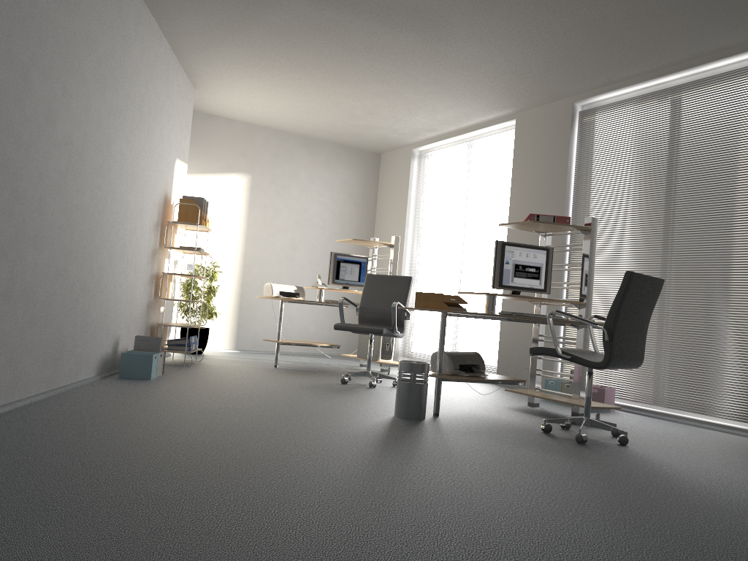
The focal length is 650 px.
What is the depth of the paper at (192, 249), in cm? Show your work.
Opposite edges: (178, 248), (203, 250)
Physical size ≈ 25.4 cm
Apparent size = √((203 − 178)² + (250 − 248)²) = 25 px
Depth = focal length × physical size ÷ apparent size = 650 × 25.4 ÷ 25 = 660.4 cm
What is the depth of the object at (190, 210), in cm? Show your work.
Opposite edges: (178, 208), (207, 211)
Physical size ≈ 28.7 cm
Apparent size = √((207 − 178)² + (211 − 208)²) = 29 px
Depth = focal length × physical size ÷ apparent size = 650 × 28.7 ÷ 29 = 643.3 cm
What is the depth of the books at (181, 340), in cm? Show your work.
Opposite edges: (166, 340), (198, 340)
Physical size ≈ 31.9 cm
Apparent size = 198 − 166 = 32 px
Depth = focal length × physical size ÷ apparent size = 650 × 31.9 ÷ 32 = 648.0 cm
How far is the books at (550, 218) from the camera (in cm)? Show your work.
Opposite edges: (526, 217), (570, 220)
Physical size ≈ 35.8 cm
Apparent size = √((570 − 526)² + (220 − 217)²) = 44 px
Depth = focal length × physical size ÷ apparent size = 650 × 35.8 ÷ 44 = 528.9 cm
